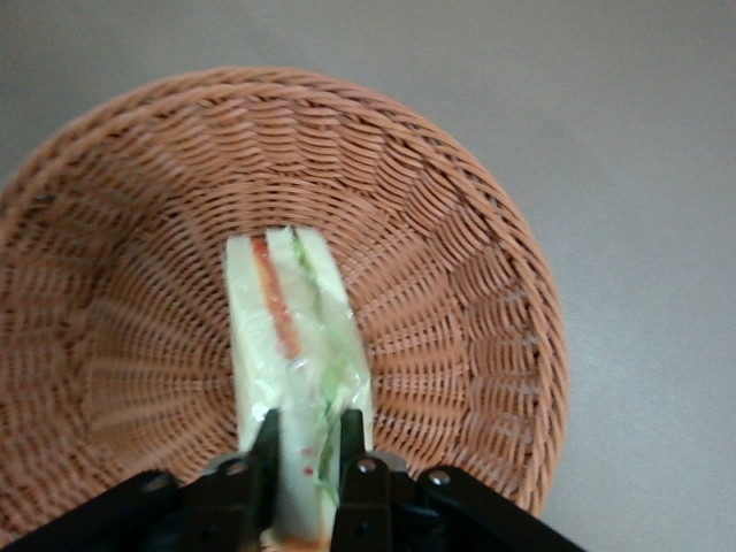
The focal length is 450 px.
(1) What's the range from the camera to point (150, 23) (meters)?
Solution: Measured from the camera, point (150, 23) is 0.256 m away.
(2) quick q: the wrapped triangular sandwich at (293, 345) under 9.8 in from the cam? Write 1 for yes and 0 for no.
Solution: 1
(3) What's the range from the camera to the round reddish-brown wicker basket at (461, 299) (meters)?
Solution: From where the picture was taken, the round reddish-brown wicker basket at (461, 299) is about 0.243 m away.
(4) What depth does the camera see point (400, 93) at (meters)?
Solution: In camera coordinates, point (400, 93) has a depth of 0.256 m.
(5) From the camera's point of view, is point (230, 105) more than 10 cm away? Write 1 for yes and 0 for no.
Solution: 1
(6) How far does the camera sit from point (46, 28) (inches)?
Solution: The estimated depth of point (46, 28) from the camera is 10.1 in.
